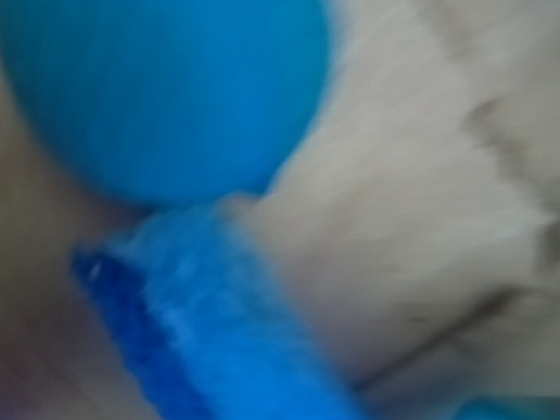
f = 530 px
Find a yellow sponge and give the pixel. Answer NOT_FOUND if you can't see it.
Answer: NOT_FOUND
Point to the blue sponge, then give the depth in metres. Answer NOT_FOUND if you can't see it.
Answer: x=253, y=417, 0.061 metres
